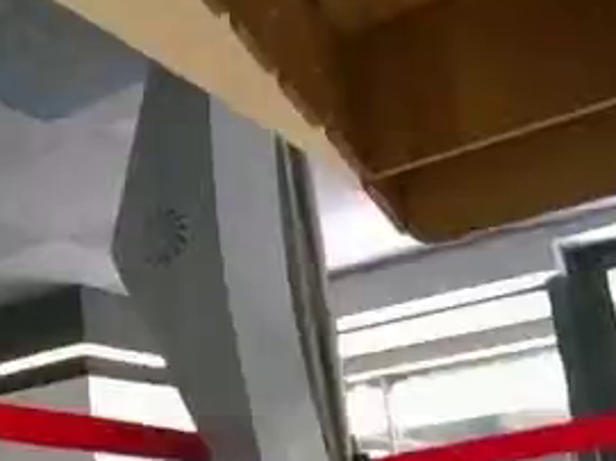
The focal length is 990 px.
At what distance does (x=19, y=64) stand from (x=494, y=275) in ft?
6.526

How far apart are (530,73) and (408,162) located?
0.136 ft

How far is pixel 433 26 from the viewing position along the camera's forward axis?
32.6 centimetres

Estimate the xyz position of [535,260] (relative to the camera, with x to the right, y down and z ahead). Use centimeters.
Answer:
(71.7, 10.7, 346.4)

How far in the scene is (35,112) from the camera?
2139mm

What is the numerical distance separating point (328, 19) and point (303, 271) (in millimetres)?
1493

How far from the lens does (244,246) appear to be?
1480 mm

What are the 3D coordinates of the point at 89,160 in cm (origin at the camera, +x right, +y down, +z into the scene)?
(-54.1, -17.8, 241.9)

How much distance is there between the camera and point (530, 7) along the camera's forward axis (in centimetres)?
31.3

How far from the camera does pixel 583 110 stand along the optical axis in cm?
29.8

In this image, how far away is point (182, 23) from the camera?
0.455 meters

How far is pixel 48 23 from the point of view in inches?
71.91

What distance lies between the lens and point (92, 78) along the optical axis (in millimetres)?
2043

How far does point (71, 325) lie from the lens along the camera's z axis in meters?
3.257

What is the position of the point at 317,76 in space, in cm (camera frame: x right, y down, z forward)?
(0.1, -4.7, 31.4)
